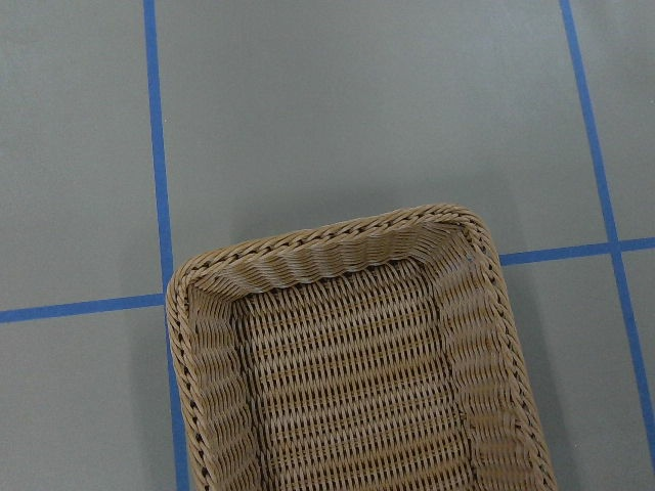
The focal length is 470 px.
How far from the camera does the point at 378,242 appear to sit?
37.4 cm

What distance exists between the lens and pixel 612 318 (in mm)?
427

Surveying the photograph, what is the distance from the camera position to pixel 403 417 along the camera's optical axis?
0.39 meters

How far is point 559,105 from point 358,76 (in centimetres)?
19.3

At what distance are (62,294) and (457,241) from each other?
0.33 m

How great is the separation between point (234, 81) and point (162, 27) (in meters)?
0.09

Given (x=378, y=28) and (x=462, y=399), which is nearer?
(x=462, y=399)

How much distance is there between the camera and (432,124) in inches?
17.41

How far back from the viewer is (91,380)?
1.290 feet

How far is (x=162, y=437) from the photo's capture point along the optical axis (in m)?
0.39

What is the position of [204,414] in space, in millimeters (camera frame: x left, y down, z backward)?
(86, 117, -332)

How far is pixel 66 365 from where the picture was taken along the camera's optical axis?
0.39 meters

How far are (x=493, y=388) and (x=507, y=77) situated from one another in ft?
0.95

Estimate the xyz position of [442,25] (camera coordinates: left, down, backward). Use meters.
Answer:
(-0.111, -0.214, -0.456)

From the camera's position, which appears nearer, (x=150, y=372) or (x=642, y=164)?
(x=150, y=372)

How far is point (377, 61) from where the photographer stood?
44.8 cm

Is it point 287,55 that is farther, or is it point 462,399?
point 287,55

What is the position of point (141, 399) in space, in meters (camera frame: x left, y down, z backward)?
(0.154, 0.126, -0.393)

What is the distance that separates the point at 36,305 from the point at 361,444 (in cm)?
29.5

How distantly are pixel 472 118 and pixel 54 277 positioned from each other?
1.307ft

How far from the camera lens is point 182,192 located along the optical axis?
1.379 feet
